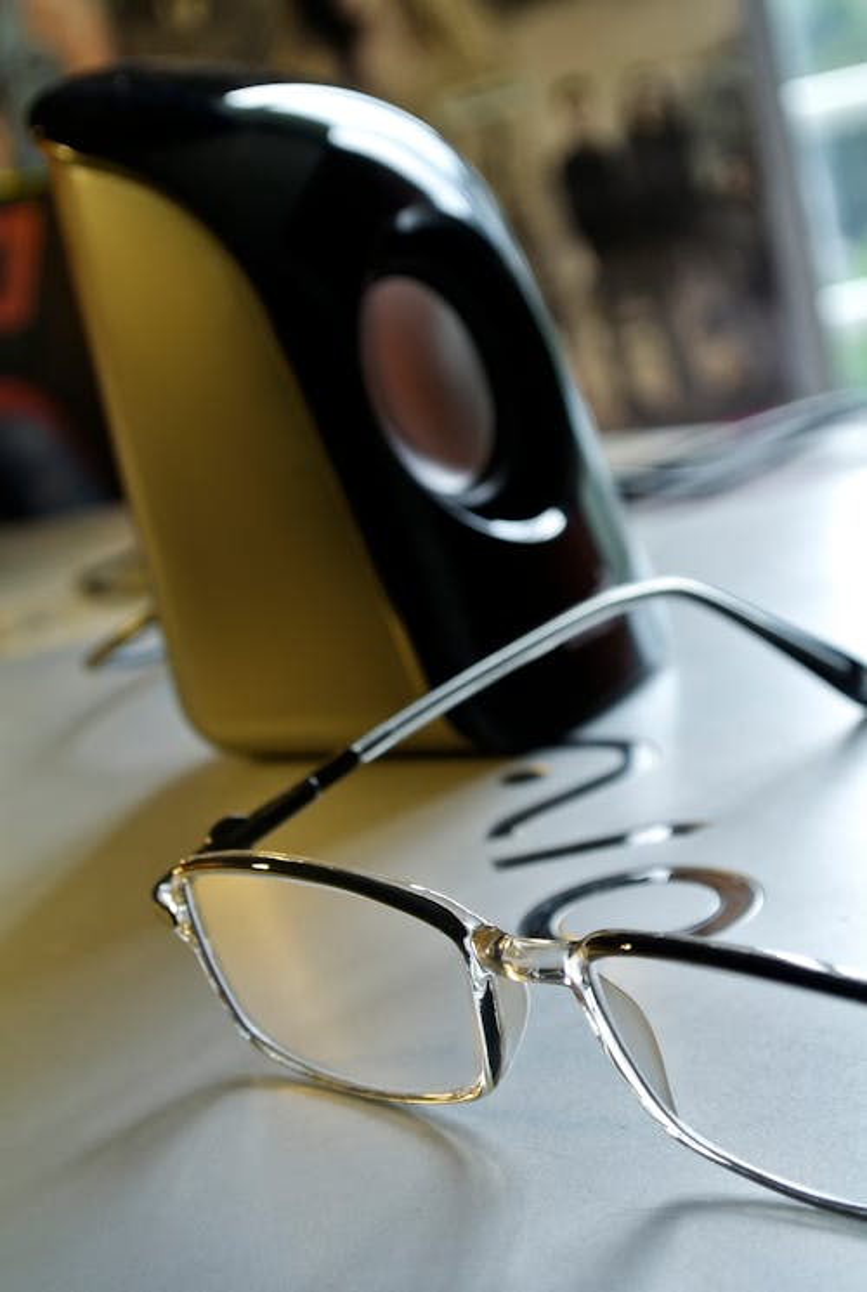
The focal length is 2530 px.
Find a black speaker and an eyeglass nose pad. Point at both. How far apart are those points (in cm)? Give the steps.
Black speaker: at (330, 410), depth ≈ 46.6 cm
Eyeglass nose pad: at (638, 1041), depth ≈ 33.2 cm
Offset across the image ≈ 10.6 cm
Depth offset = 46.6 − 33.2 = 13.4 cm
Straight-line distance = √(offset across the image² + depth offset²) = √(10.6² + 13.4²) = 17.1 cm
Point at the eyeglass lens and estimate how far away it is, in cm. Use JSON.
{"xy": [340, 982], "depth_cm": 39.2}
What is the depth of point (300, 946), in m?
0.407
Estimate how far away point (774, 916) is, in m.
0.376
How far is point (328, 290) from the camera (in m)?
0.468
